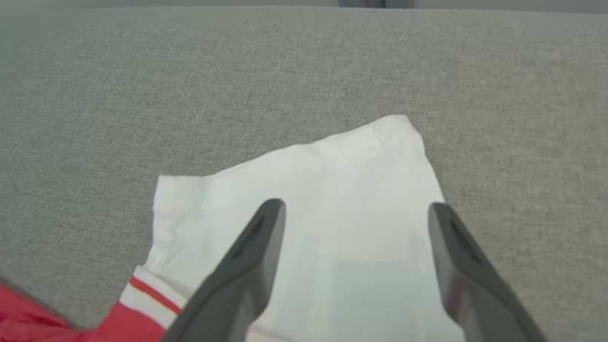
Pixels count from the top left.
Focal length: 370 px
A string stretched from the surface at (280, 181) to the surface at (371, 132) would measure 5.0 centimetres.
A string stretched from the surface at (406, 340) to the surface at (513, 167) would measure 9.0 centimetres.
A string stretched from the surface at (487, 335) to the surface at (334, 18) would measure 21.3 centimetres.
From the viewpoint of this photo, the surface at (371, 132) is 17.6 centimetres away.
